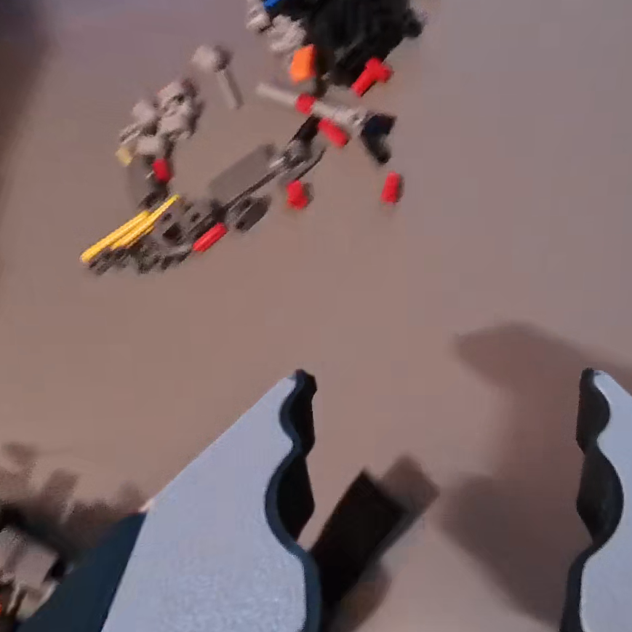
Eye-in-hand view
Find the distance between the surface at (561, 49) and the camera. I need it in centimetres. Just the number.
22
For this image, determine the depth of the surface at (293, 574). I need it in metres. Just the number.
0.08
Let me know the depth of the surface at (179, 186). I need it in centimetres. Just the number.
31
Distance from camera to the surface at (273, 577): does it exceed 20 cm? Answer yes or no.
no
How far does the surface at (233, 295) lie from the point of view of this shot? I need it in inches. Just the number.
10
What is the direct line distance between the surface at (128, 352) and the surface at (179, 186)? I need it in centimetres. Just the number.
8
